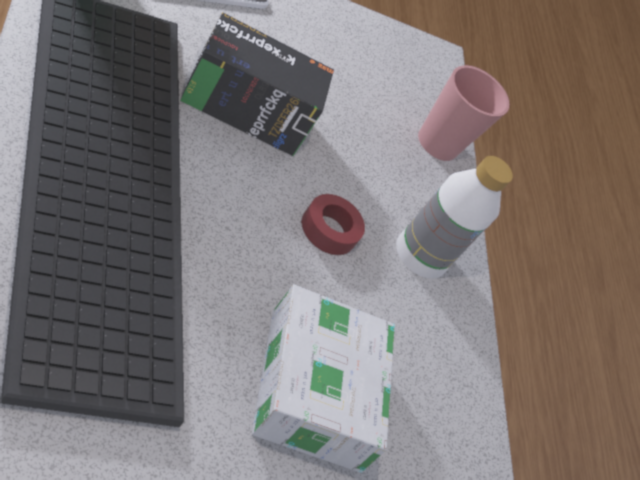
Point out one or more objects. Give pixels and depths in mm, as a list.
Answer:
- box [258,85]: 944 mm

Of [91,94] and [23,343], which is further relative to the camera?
[91,94]

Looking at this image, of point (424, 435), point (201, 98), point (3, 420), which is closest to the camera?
point (3, 420)

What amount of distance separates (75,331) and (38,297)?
0.04m

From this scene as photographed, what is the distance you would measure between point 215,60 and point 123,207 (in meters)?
0.17

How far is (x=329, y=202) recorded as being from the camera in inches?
37.61

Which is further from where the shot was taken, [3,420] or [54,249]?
[54,249]

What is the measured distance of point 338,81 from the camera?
1101 mm

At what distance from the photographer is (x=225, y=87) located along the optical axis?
952 millimetres

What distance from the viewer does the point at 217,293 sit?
85.8 cm

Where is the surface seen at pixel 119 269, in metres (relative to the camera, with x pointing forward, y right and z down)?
(0.809, -0.156, 0.023)

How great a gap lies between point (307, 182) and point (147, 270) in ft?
0.73

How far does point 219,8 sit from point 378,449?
0.52 metres

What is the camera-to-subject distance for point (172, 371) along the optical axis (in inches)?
30.42

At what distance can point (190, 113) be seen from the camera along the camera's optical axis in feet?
3.18

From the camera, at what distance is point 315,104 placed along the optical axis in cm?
95.3

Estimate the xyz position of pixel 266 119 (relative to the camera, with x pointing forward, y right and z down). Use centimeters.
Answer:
(97.1, -5.0, -11.3)

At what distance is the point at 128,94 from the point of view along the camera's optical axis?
0.92 metres
